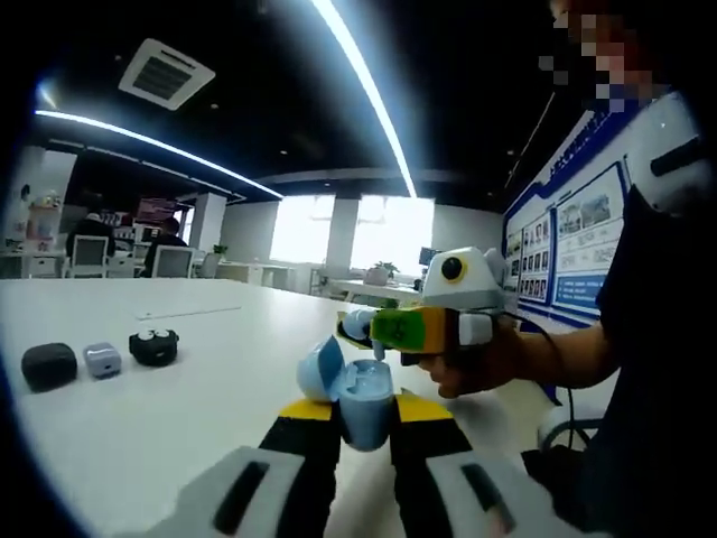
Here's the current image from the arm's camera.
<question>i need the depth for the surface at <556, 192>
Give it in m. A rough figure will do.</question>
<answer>1.82</answer>
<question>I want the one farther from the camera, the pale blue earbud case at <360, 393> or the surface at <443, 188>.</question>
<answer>surface at <443, 188></answer>
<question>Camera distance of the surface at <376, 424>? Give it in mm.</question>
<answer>88</answer>
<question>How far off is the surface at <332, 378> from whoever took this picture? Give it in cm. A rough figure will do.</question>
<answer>10</answer>
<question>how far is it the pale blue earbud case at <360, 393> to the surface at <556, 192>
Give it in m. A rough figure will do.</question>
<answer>2.95</answer>
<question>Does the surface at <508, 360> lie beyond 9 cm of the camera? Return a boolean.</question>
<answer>True</answer>
